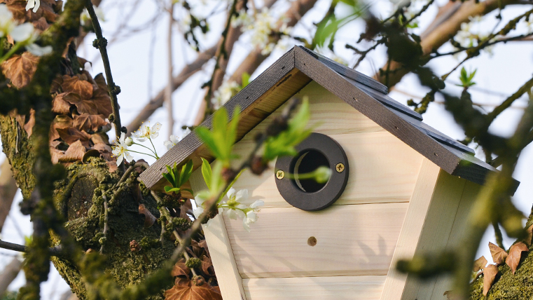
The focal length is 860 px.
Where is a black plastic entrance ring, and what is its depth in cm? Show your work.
Pixel: (309, 166)
Edges: (288, 203), (337, 143)
Span in the image = sqrt((337 - 288)^2 + (203 - 143)^2) = 77 px
Physical span: about 5.9 cm
Distance = focal length * physical span / span in the image = 860 * 5.9 / 77 = 65.9 cm
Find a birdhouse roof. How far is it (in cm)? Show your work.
Pixel: (346, 91)
Edges: (152, 165), (494, 169)
Span in the image = sqrt((494 - 152)^2 + (169 - 165)^2) = 342 px
Physical span: about 25.4 cm
Distance = focal length * physical span / span in the image = 860 * 25.4 / 342 = 63.9 cm
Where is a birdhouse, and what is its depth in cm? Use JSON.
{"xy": [335, 216], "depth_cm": 64.6}
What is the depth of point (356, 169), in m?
0.64
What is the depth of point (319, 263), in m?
0.65
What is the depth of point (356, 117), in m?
0.64
